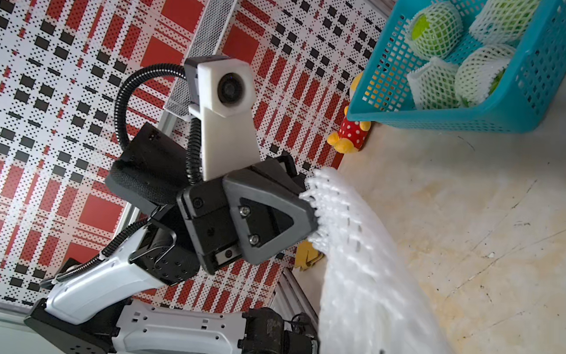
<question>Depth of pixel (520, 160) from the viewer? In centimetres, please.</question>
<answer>32.7 cm or so.</answer>
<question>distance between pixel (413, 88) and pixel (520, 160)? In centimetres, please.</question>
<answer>I'd say 17.2 cm.</answer>
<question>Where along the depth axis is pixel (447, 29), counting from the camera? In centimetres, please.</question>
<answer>It's roughly 49.2 cm from the lens.</answer>
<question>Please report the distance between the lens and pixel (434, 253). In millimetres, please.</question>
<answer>Depth: 384 mm.</answer>
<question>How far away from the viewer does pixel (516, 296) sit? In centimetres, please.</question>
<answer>Maybe 27.0 cm.</answer>
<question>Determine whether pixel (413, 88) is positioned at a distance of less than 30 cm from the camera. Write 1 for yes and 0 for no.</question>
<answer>0</answer>
